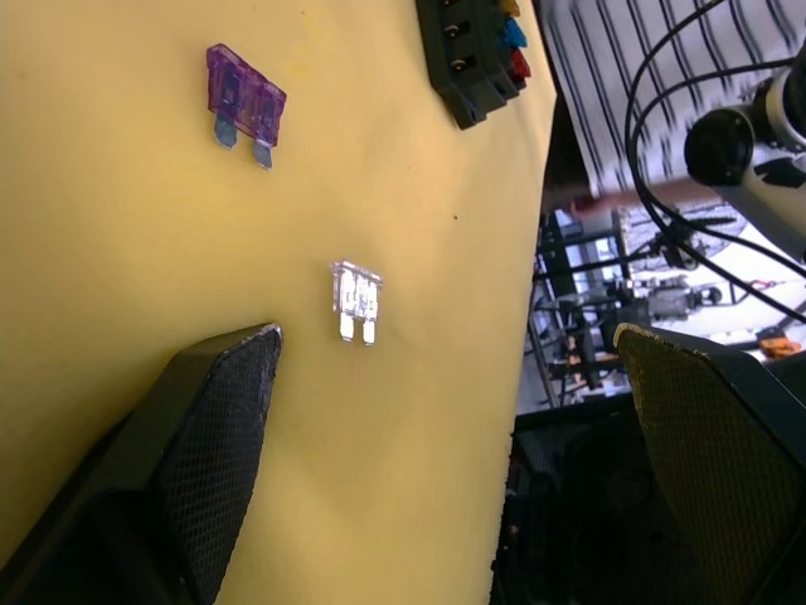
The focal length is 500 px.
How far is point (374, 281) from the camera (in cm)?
13.0
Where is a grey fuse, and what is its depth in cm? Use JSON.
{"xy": [357, 298], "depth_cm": 12.2}
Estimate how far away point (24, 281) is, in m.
0.064
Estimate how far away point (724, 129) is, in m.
0.417
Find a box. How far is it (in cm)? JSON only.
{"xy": [469, 57], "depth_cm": 20.6}
